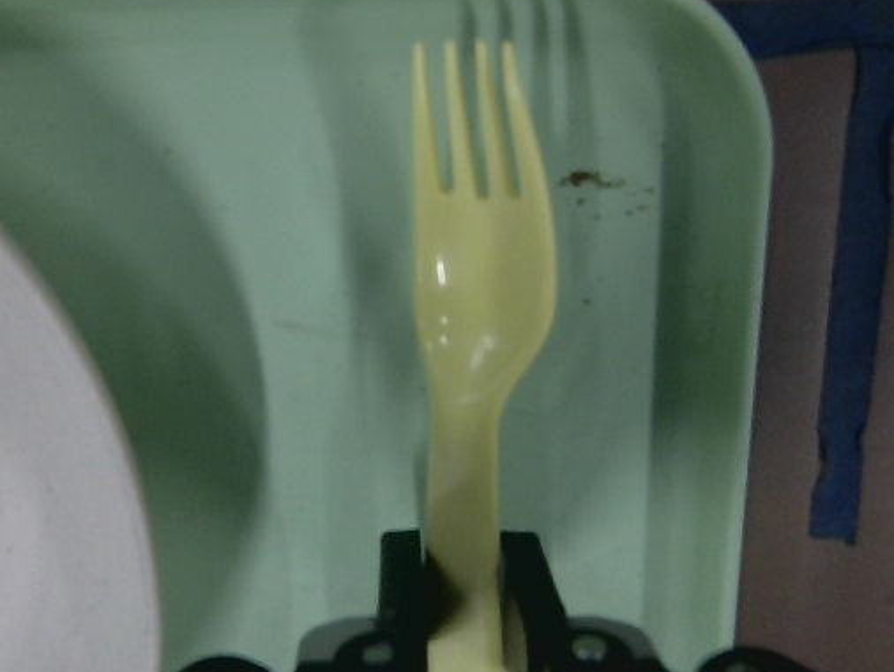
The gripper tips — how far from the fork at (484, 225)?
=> Roughly 7.2 cm
